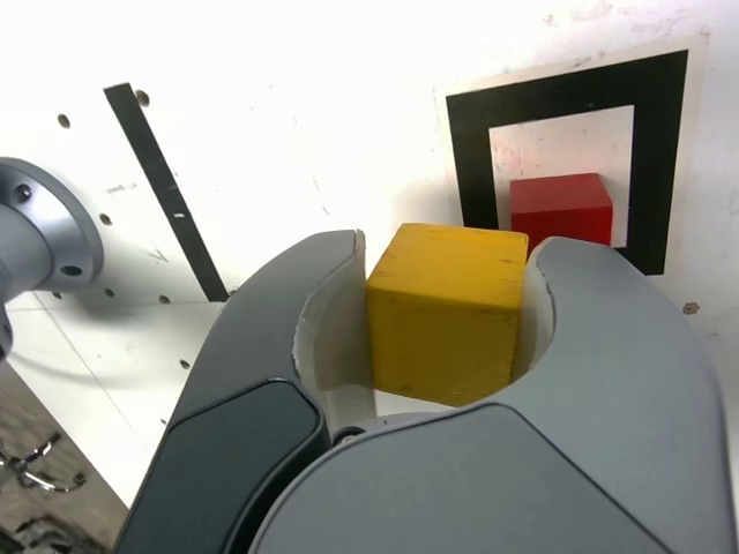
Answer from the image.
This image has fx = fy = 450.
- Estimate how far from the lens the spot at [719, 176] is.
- About 7.9 in.
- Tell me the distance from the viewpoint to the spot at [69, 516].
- Somewhere near 102.5 in.
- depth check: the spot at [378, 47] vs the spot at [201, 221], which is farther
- The spot at [201, 221].
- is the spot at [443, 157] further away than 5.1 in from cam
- Yes
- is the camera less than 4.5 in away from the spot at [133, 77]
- No
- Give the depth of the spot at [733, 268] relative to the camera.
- I'd say 8.7 in.
